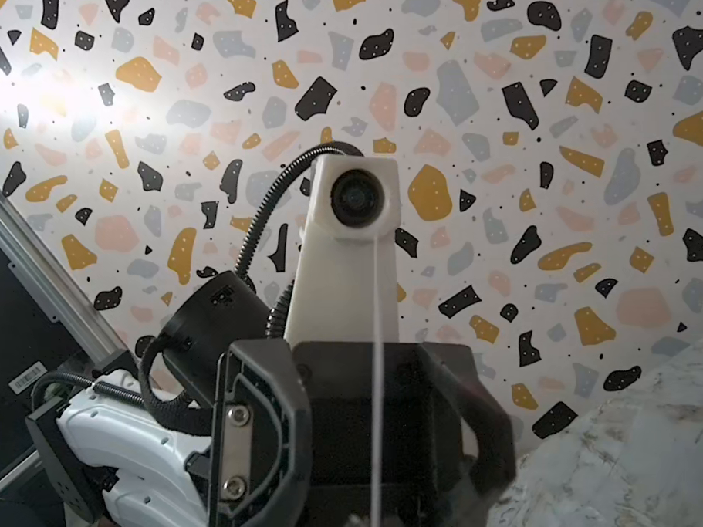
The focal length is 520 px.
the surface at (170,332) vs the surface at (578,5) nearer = The surface at (170,332)
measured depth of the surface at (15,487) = 79.3 cm
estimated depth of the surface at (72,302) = 74.7 cm
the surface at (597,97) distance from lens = 59.6 cm
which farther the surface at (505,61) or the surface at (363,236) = The surface at (505,61)
